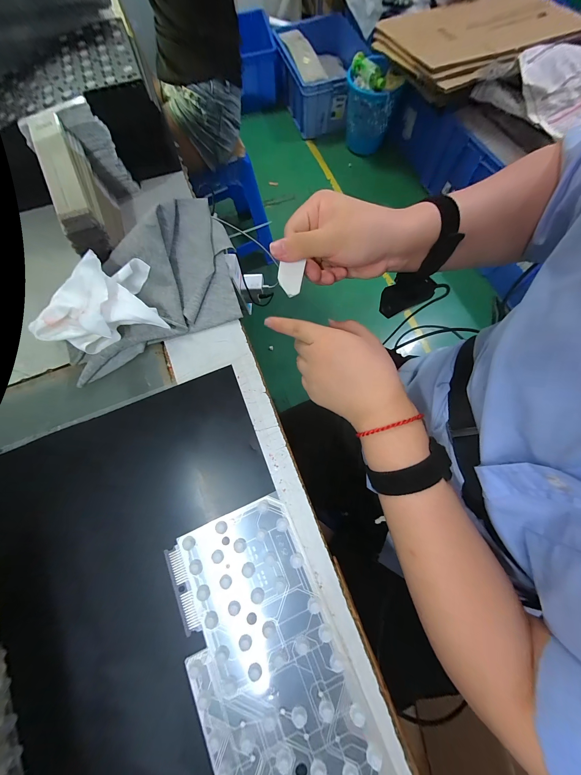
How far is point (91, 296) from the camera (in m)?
0.234
